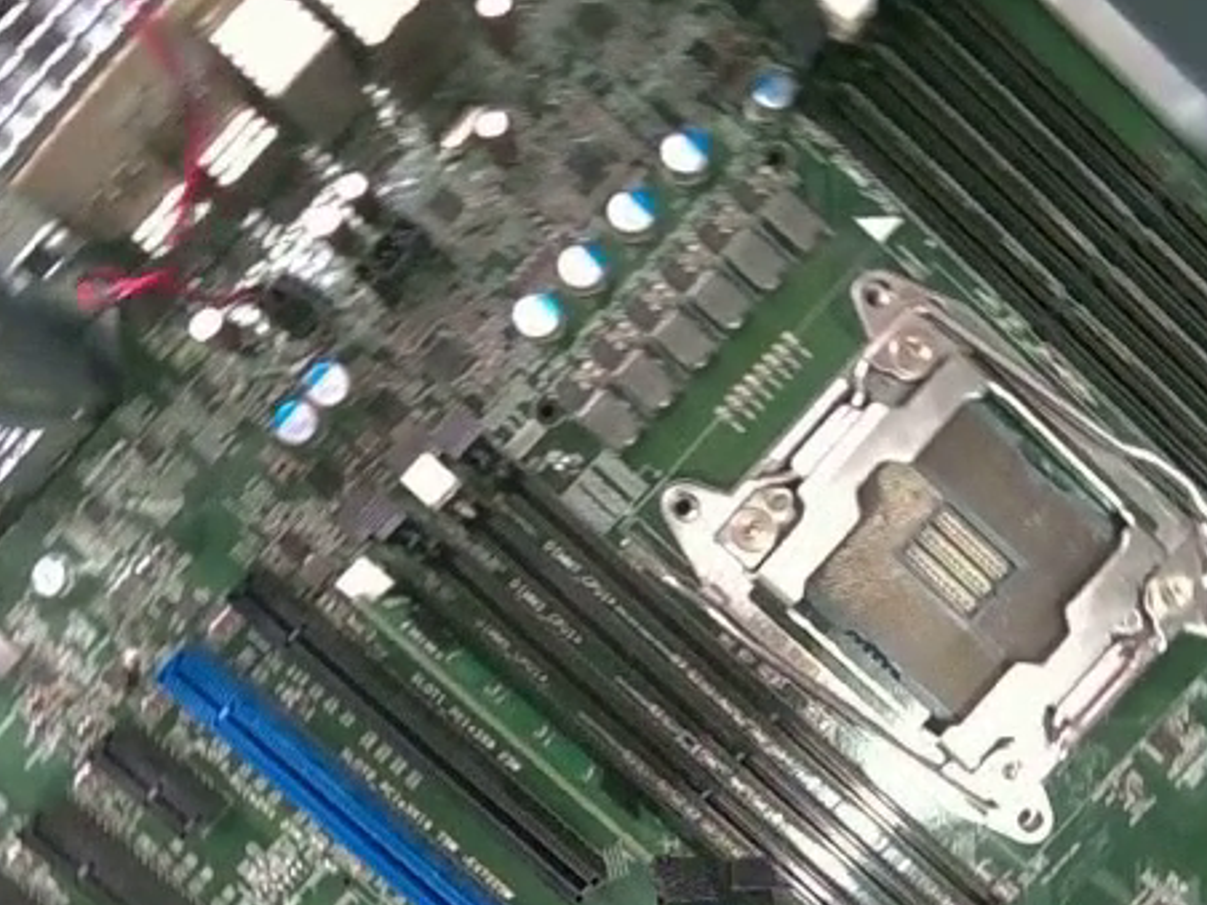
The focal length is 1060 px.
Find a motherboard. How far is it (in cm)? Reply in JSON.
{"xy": [714, 409], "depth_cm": 20.8}
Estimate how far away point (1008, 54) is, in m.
0.20
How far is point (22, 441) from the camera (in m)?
0.19
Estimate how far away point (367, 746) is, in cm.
21.0
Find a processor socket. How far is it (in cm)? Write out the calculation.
Pixel: (951, 553)
Opposite edges: (835, 705), (1072, 396)
Size in pixels = sqrt((1072 - 835)^2 + (705 - 396)^2) = 389 px
Real size: about 7.6 cm
Depth = focal length * real size / size in pixels = 1060 * 7.6 / 389 = 20.7 cm
